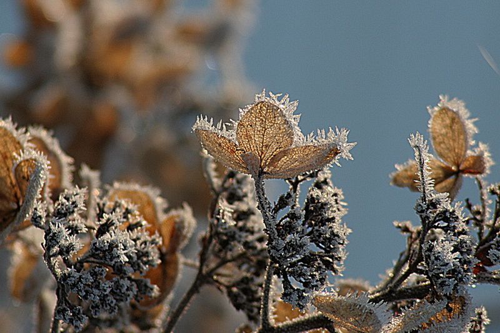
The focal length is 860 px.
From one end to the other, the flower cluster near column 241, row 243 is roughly 0.03 m.
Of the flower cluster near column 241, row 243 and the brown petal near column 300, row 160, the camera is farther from the flower cluster.
